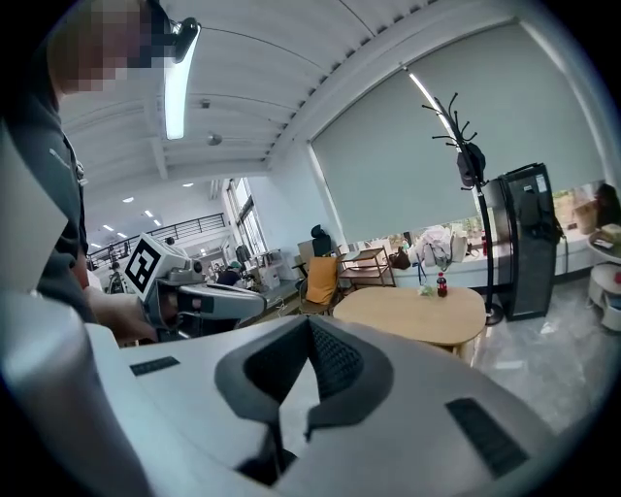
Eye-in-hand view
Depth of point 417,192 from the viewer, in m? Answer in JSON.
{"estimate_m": 1.340}
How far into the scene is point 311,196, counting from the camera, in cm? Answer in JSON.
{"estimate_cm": 225.2}
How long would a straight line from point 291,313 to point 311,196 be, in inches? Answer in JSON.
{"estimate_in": 71.6}
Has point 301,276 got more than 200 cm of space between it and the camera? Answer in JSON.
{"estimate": true}
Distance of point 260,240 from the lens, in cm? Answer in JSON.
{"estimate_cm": 488.8}
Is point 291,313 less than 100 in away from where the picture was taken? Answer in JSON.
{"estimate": true}
